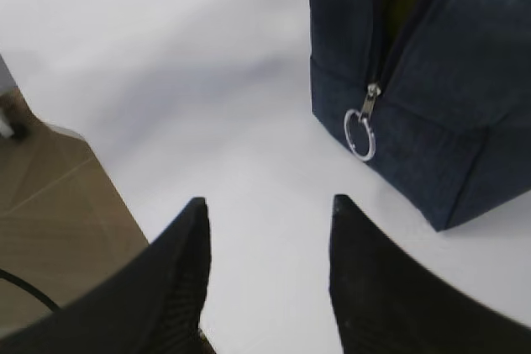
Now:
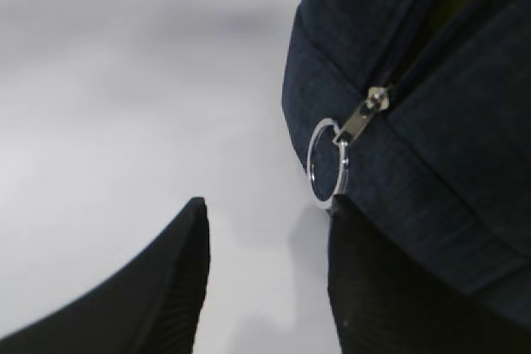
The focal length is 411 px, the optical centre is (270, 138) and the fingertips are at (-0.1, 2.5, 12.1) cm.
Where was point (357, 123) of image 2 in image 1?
[368, 106]
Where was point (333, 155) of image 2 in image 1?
[361, 129]
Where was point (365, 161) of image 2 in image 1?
[380, 124]
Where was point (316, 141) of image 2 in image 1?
[348, 125]
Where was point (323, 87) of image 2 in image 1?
[340, 94]
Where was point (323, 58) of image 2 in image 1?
[335, 78]
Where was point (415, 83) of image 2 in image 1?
[390, 74]
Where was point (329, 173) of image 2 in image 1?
[362, 140]
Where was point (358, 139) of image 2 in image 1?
[372, 114]
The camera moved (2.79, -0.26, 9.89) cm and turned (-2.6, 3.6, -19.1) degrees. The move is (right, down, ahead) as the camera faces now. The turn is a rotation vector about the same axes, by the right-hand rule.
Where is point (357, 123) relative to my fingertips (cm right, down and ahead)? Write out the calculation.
Same point in image 1: (368, 106)
Lens distortion: small
Without the rotation = (368, 106) rotated by (2.6, -3.6, 19.1) degrees = (350, 117)
Parallax in x = 350 − 357 = -7 px, too small to triangulate
Depth by eye ≈ 13.3 cm
Right of the camera = (x − centre x) × depth / focal length = (357 − 270) × 13.3 / 411 = 2.8 cm
Down from the camera = (y − centre y) × depth / focal length = (123 − 138) × 13.3 / 411 = -0.5 cm
From the fingertips = (right, down, depth) − fingertips = (2.8, -0.5, 13.3) − (-0.1, 2.5, 12.1) = (2.9, -3.0, 1.2) cm
Between the fingers? no
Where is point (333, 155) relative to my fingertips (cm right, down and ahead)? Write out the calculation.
Same point in image 1: (361, 129)
Lens distortion: too large to triangulate
Depth by eye ≈ 15.7 cm
Right of the camera = (x − centre x) × depth / focal length = (333 − 270) × 15.7 / 411 = 2.4 cm
Down from the camera = (y − centre y) × depth / focal length = (155 − 138) × 15.7 / 411 = 0.6 cm
From the fingertips = (right, down, depth) − fingertips = (2.4, 0.6, 15.7) − (-0.1, 2.5, 12.1) = (2.5, -1.9, 3.6) cm
Between the fingers? no
